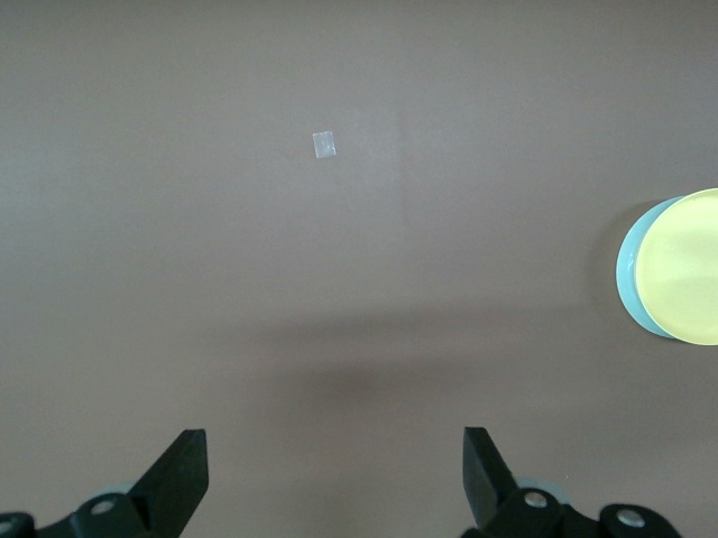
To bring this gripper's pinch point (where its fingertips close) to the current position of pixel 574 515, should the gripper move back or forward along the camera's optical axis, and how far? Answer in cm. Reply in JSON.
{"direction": "back", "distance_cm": 5.9}

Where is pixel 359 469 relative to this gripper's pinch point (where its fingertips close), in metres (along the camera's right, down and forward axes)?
(0.006, 0.201, 0.419)

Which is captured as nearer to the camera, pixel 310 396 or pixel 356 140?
pixel 356 140

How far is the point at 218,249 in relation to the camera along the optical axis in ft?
1.809

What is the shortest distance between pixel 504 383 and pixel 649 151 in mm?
337

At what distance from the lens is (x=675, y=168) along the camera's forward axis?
52.6 centimetres

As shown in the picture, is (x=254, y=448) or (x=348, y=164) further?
(x=254, y=448)

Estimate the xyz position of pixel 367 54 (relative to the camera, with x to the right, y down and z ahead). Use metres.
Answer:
(0.006, -0.263, 0.519)

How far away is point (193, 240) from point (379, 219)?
238mm

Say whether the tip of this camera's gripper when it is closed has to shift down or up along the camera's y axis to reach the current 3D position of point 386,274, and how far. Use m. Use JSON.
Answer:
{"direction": "up", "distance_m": 0.062}

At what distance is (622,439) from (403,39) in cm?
58.2

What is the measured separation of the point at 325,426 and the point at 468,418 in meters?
0.188

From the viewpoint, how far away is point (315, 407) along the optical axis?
57.4 cm

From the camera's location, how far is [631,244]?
0.525m

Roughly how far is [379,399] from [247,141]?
0.369 meters

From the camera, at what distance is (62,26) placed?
0.523m

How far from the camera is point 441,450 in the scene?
0.576 metres

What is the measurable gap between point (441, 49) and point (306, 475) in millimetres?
572

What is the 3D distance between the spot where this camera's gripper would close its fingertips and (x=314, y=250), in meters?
0.398

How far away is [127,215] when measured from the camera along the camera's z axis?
549mm

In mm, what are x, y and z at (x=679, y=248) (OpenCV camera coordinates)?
(374, -30, 508)

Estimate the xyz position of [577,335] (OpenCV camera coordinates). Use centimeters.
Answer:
(27.5, 7.9, 55.4)

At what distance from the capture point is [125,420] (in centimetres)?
58.3

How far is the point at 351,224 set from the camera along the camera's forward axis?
54.4 centimetres
